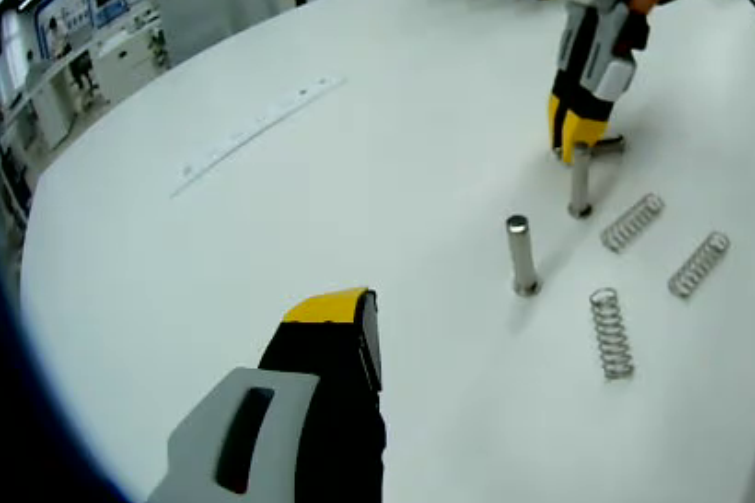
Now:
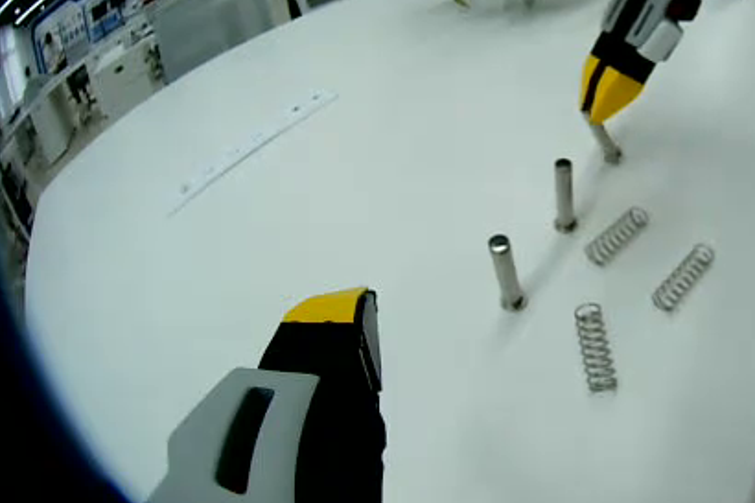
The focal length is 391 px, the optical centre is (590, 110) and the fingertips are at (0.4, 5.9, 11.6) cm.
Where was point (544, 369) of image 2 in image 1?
[557, 356]
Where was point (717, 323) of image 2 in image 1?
[727, 314]
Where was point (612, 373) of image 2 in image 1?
[628, 360]
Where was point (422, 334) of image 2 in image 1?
[431, 321]
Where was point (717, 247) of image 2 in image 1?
[732, 237]
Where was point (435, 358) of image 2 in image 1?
[444, 345]
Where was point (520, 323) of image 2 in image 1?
[533, 308]
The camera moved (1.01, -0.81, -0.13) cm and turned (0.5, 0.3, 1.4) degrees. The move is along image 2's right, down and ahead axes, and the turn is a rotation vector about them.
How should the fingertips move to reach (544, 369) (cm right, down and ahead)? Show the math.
Same point in image 1: (557, 356)
Lens distortion: too large to triangulate
Estimated depth ~ 18.1 cm
Right of the camera ~ -2.6 cm
Down from the camera ~ 14.3 cm
Offset = (right, down, depth) - fingertips = (-2.6, 14.3, 18.1) - (0.4, 5.9, 11.6) = (-3.0, 8.4, 6.5) cm
Between the fingers? no
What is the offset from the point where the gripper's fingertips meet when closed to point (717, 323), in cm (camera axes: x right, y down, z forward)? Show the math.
Same point in image 1: (727, 314)
Lens distortion: too large to triangulate
Estimated depth ~ 20.5 cm
Right of the camera ~ 7.8 cm
Down from the camera ~ 13.0 cm
Offset = (right, down, depth) - fingertips = (7.8, 13.0, 20.5) - (0.4, 5.9, 11.6) = (7.4, 7.1, 8.9) cm
Between the fingers? no
